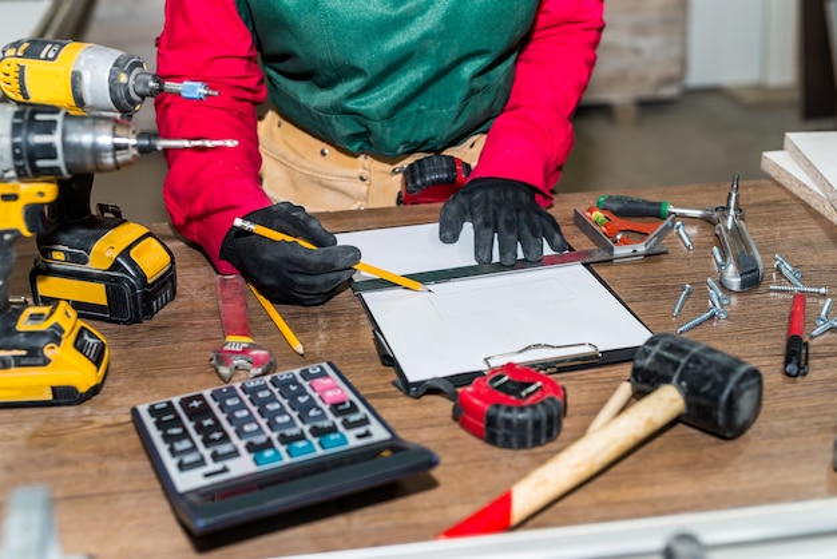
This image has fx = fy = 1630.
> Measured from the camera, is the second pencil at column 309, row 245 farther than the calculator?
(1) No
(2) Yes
(2) Yes
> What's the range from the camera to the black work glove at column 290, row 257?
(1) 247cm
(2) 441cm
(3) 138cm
(3) 138cm
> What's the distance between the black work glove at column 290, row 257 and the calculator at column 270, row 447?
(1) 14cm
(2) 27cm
(2) 27cm
